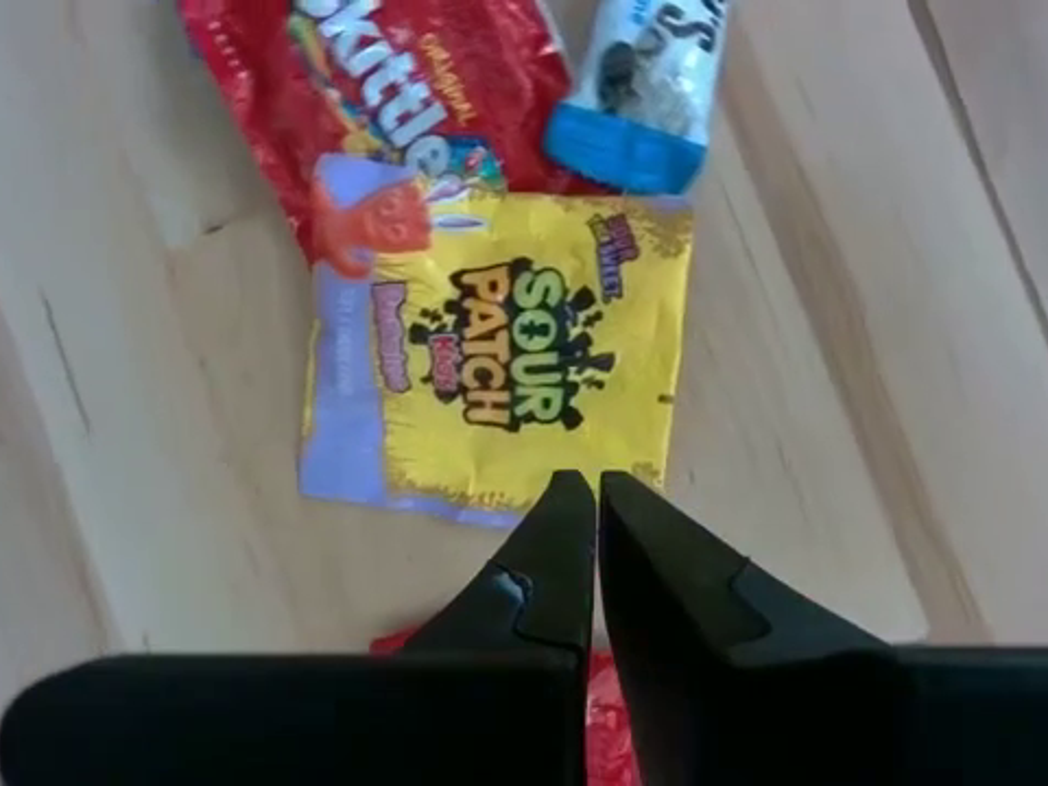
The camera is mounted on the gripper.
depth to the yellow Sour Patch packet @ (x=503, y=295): 14.8 cm
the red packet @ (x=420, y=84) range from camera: 14.9 cm
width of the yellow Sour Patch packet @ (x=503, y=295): 7.7 cm
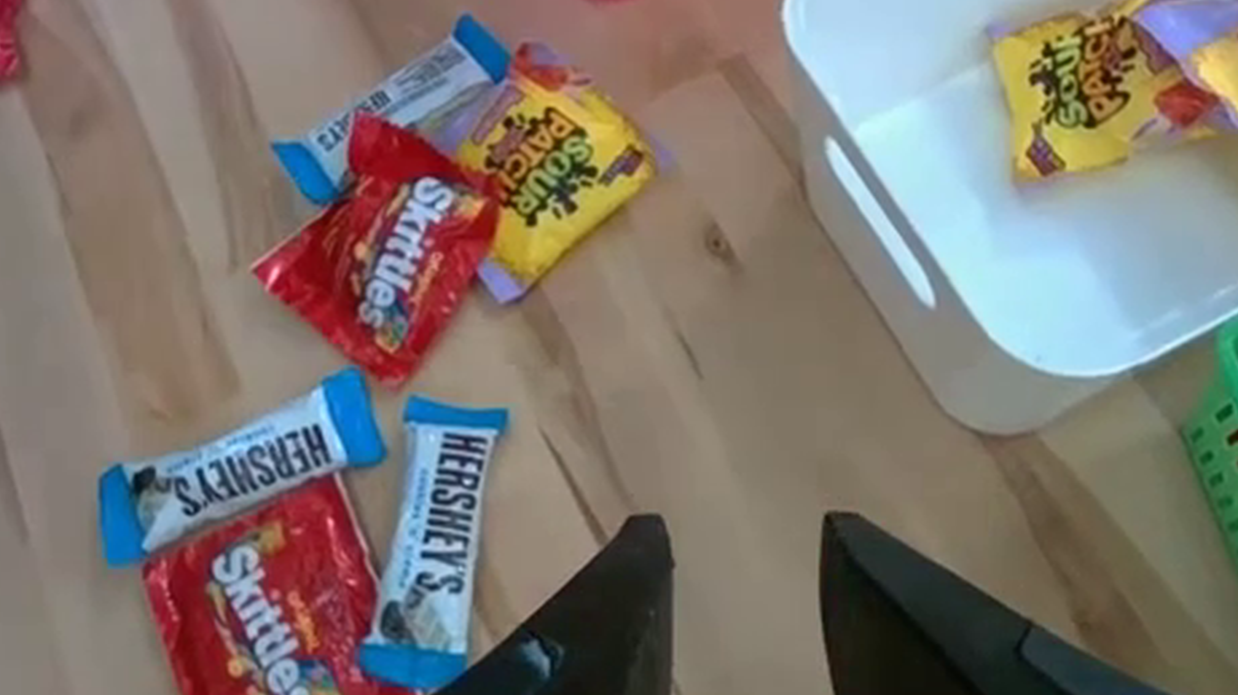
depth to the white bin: 28.4 cm
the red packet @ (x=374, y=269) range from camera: 29.9 cm
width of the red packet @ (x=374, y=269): 6.0 cm
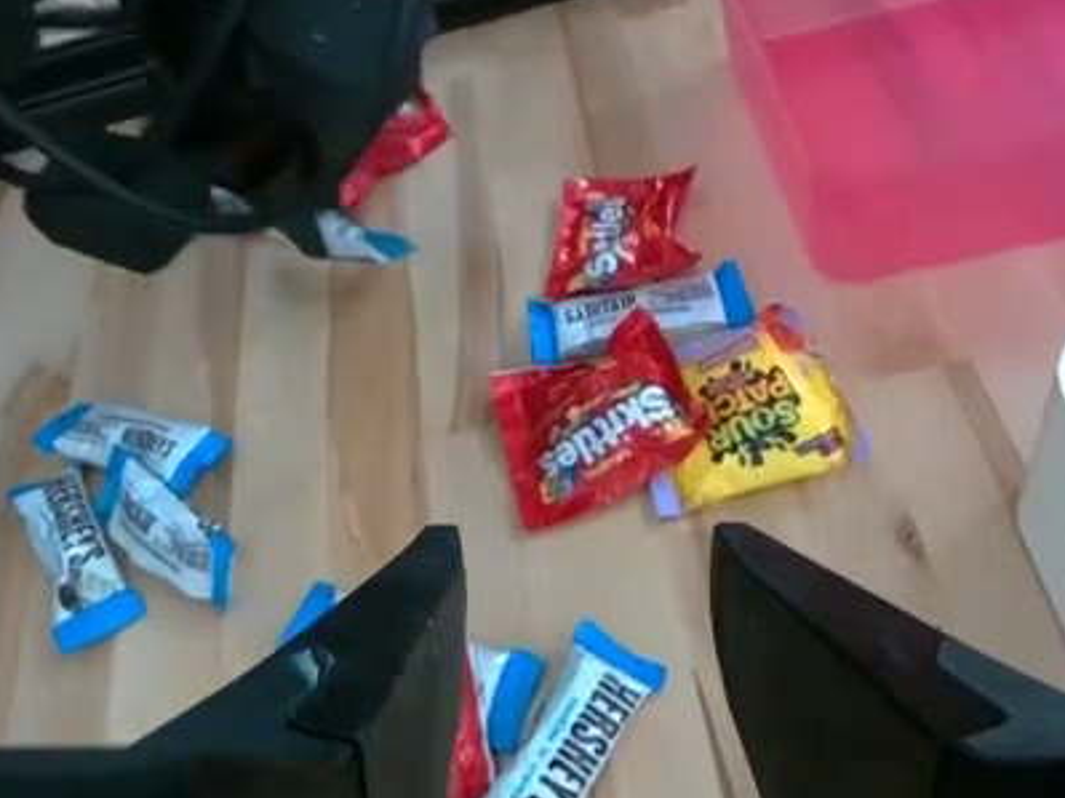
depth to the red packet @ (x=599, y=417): 33.2 cm
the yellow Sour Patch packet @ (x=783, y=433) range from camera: 31.6 cm
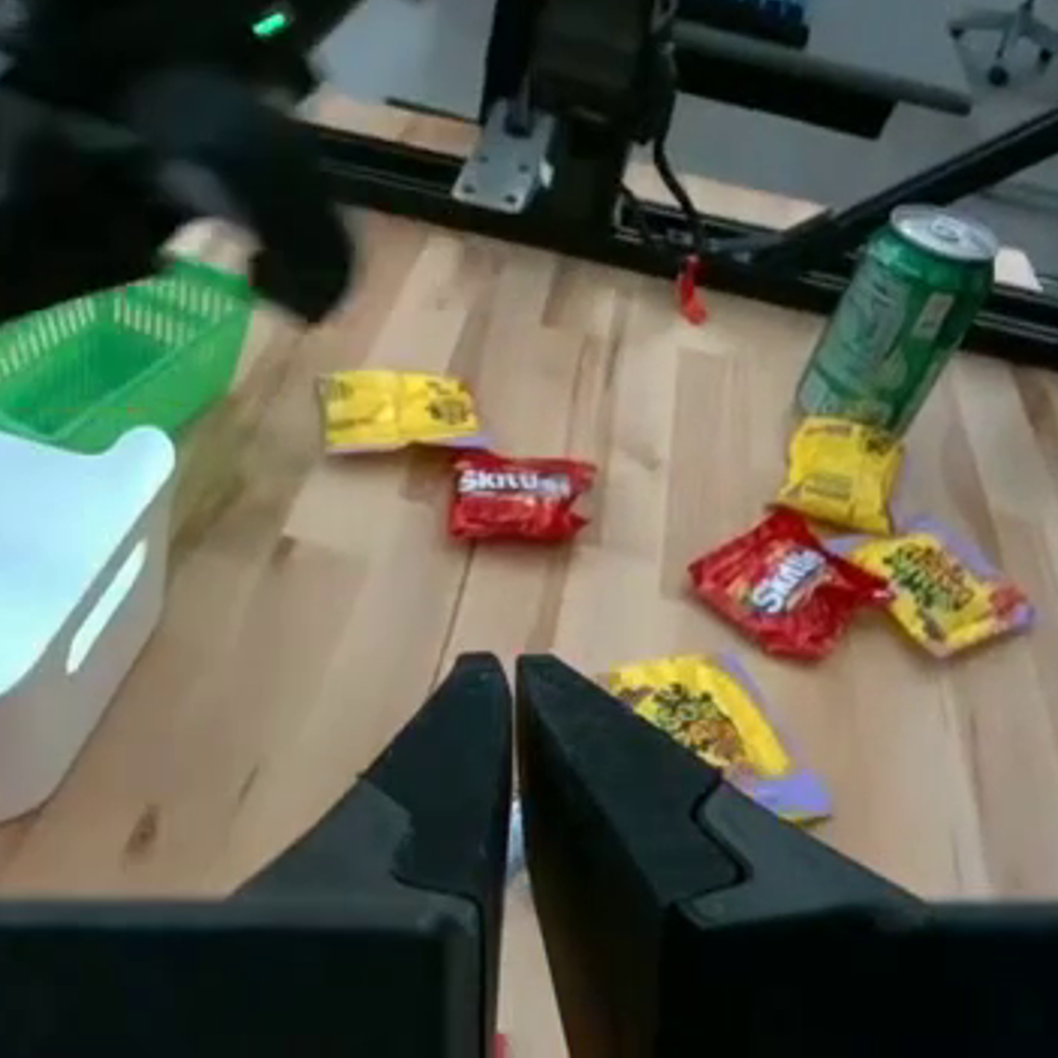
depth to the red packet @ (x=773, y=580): 44.9 cm
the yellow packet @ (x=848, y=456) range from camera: 51.3 cm
